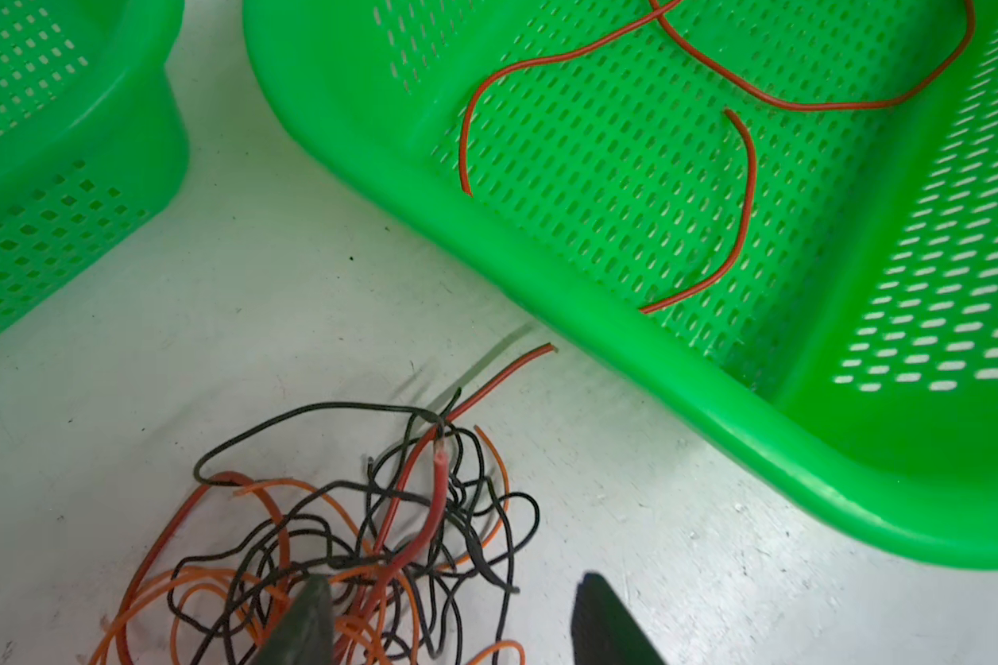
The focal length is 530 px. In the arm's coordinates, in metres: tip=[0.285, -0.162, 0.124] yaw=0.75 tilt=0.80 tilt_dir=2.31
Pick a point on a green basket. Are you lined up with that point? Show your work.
Green basket: at (944, 351)
Going straight down, the gripper lands at: (445, 554)
Error right in the image ≈ 0.161 m
Error up in the image ≈ 0.059 m
Image right, in the arm's axes = (cos(yaw), sin(yaw)) = (cos(0.75), sin(0.75)) = (0.732, 0.682)
Image up, in the arm's axes = (-sin(yaw), cos(yaw)) = (-0.682, 0.732)
Move = error right × image right + error up × image up = 0.161 × (0.732, 0.682) + 0.059 × (-0.682, 0.732) = (0.078, 0.153) m
Goal = tip + move = (0.285, -0.162) + (0.078, 0.153) = (0.363, -0.009) m
Length of the move = √(0.078² + 0.153²) = 0.172 m
Lined up (within 0.02 m)? 0.172 ≥ 0.02, so no
